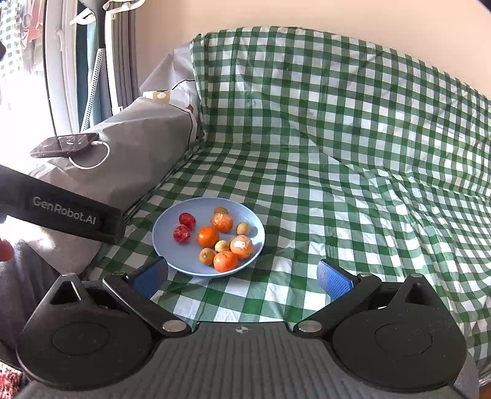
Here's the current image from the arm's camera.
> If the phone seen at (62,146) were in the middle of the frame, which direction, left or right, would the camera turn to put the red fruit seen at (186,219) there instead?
Right.
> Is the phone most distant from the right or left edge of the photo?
Right.
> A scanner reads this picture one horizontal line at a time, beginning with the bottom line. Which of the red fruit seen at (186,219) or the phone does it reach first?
The red fruit.
